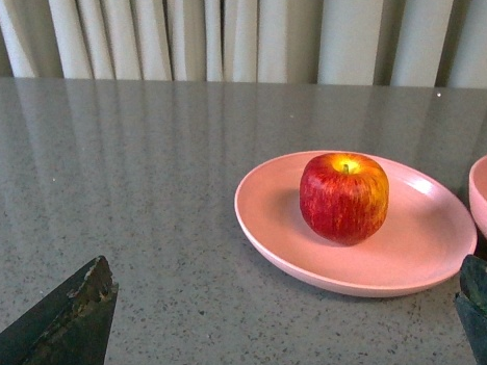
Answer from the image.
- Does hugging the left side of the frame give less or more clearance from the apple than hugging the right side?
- More
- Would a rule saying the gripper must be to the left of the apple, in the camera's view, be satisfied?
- Yes
